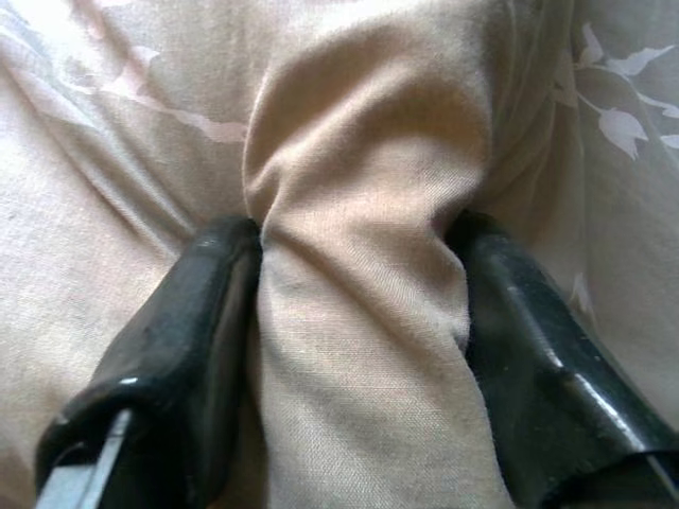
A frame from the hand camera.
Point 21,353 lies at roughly 8 cm from the camera.
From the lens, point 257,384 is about 7 cm away.
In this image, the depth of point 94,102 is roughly 9 cm.
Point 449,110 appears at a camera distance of 7 cm.
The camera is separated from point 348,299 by 7 cm.
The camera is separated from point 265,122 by 8 cm.
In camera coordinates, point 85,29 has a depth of 9 cm.
